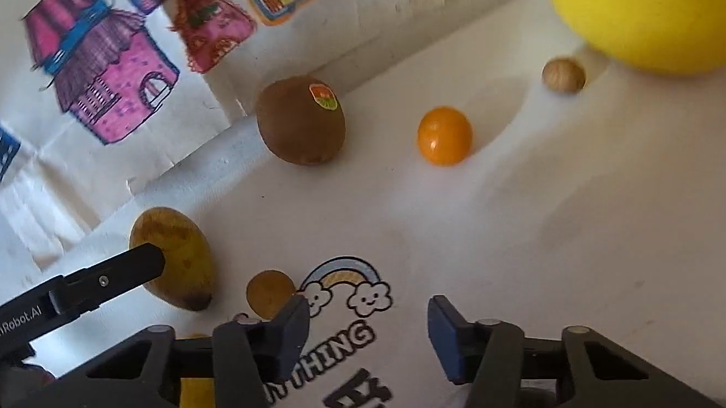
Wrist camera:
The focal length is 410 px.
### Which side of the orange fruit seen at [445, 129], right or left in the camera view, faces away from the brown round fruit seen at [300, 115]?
right

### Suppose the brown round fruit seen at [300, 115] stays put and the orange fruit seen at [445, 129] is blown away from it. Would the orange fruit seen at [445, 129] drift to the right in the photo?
yes

